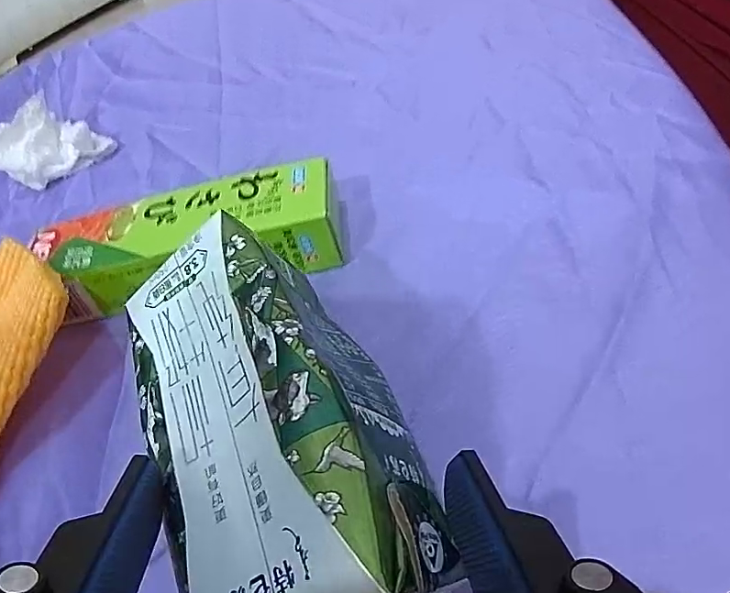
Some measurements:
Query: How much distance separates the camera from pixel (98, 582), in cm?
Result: 7.2 centimeters
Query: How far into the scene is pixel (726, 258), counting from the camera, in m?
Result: 0.197 meters
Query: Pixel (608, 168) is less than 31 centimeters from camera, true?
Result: yes
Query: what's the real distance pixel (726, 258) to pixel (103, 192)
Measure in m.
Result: 0.320 meters
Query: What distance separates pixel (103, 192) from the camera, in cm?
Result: 30.3 centimeters
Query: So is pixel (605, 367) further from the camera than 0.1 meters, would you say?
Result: yes
